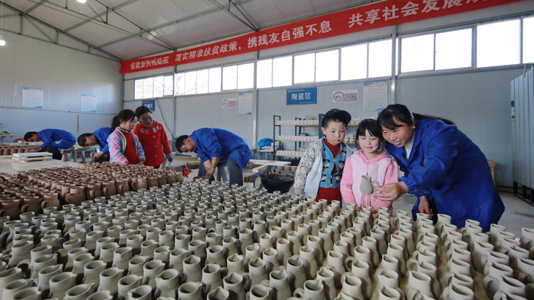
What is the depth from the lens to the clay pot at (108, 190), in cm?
144.3
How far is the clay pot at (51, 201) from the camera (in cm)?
120.9
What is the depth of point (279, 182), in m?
2.619
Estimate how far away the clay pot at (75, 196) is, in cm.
131.4
